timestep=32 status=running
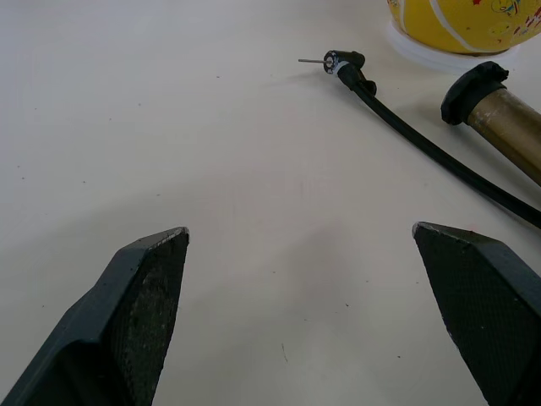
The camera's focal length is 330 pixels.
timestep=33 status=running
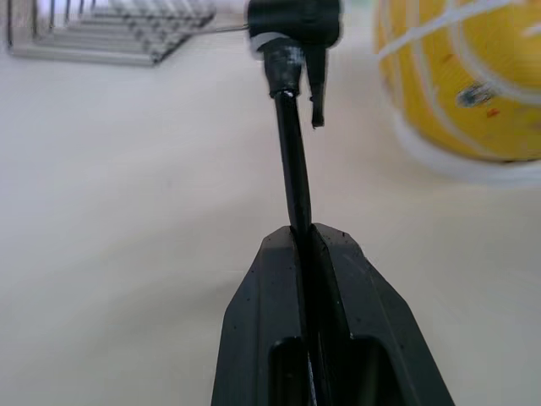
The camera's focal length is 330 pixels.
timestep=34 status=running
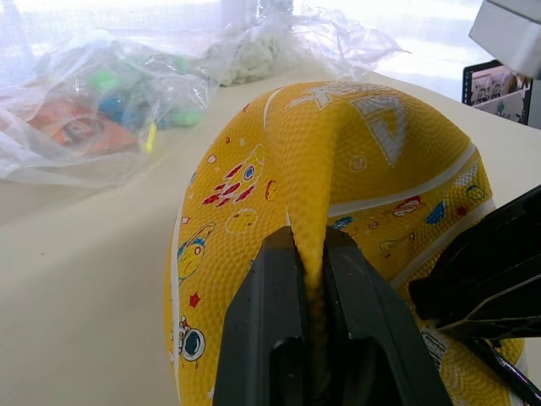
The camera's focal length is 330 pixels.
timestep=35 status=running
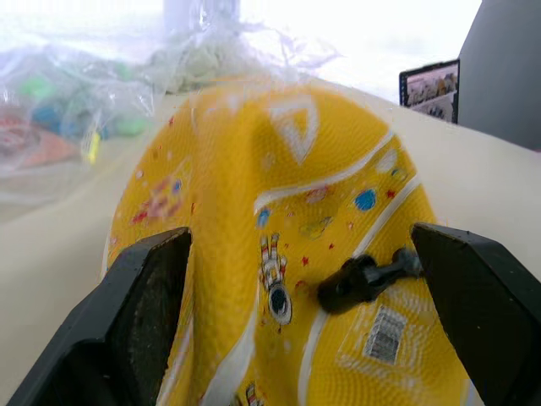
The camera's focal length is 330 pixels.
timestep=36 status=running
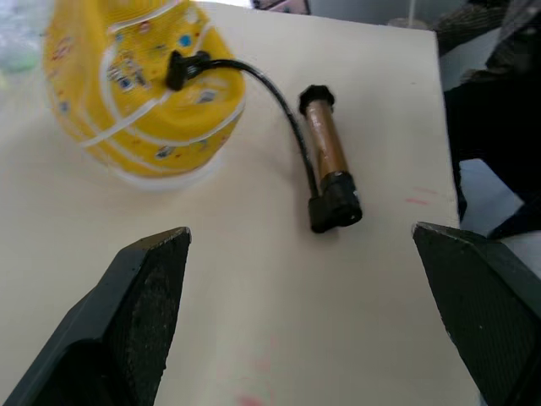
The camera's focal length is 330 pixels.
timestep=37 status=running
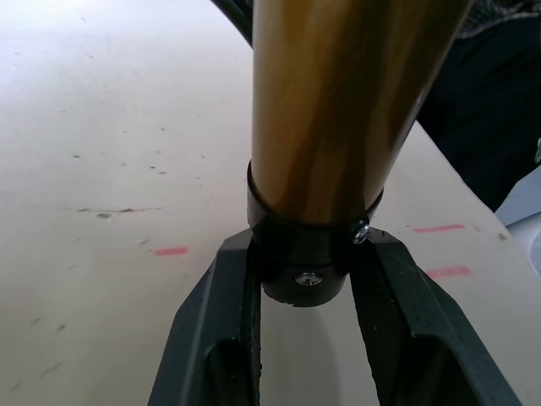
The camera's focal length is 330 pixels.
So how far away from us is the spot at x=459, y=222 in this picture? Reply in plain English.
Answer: It's about 0.141 meters away.
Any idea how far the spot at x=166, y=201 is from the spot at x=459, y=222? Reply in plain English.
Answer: Around 0.121 meters, point to point.
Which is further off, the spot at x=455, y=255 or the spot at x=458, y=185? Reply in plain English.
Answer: the spot at x=458, y=185
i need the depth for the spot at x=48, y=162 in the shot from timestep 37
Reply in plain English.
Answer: Looks like 0.135 meters.
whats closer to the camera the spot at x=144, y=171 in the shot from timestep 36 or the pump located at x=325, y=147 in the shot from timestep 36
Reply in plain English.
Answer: That would be the spot at x=144, y=171 in the shot from timestep 36.
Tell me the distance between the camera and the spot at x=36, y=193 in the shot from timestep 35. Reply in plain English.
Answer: Around 0.268 meters.
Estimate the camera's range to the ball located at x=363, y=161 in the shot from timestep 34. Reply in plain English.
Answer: Looks like 0.105 meters.
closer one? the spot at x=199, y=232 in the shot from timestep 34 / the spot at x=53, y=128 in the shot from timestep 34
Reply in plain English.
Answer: The spot at x=199, y=232 in the shot from timestep 34 is nearer.
